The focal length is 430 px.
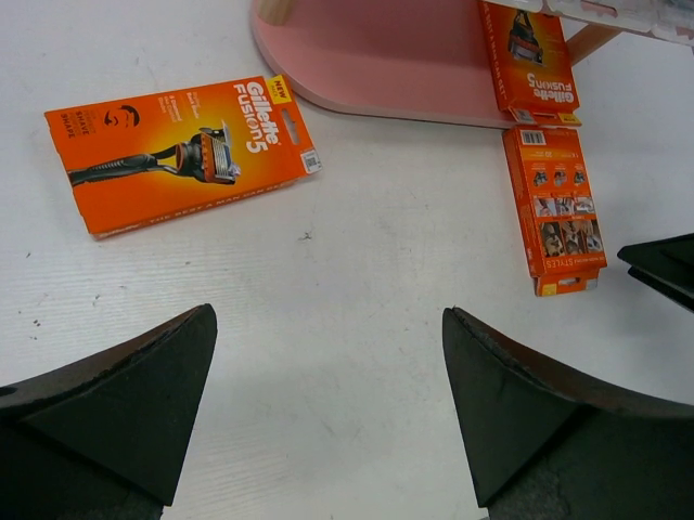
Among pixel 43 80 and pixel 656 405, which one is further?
pixel 43 80

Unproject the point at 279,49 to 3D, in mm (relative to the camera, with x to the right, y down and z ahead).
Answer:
(-60, -199, 390)

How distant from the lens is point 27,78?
336 millimetres

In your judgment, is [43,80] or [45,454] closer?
[45,454]

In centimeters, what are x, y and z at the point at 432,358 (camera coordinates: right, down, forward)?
(8.7, 9.3, 42.5)

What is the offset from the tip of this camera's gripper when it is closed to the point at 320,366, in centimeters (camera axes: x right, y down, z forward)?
(-1.7, 7.4, 23.3)

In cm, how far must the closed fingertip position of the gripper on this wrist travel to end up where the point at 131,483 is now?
7.7

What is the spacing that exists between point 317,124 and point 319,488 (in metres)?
0.34

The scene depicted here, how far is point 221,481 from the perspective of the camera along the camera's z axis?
33.7 cm

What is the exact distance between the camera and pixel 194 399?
0.13 m

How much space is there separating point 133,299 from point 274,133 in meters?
0.18

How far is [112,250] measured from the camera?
0.34 meters

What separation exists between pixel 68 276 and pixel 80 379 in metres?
0.29

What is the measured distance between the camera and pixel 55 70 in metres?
0.34

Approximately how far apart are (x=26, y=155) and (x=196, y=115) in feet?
0.43

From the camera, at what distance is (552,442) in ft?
0.24

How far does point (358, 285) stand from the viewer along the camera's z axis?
1.344 ft

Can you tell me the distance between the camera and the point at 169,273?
0.35 meters

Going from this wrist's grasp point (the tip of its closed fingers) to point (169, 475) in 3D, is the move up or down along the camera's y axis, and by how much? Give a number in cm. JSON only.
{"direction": "down", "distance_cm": 3.8}

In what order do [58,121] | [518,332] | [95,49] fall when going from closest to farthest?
[58,121], [95,49], [518,332]

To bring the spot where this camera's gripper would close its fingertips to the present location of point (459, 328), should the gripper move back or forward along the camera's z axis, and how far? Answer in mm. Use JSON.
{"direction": "back", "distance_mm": 19}

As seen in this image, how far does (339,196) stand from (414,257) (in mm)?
98

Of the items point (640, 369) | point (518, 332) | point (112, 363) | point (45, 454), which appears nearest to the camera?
point (45, 454)

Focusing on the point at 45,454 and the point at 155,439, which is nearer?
the point at 45,454

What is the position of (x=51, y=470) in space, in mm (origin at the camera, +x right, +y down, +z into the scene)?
(-47, 33, 67)

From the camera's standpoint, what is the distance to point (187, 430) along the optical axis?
0.12m

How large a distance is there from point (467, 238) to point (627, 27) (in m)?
0.23
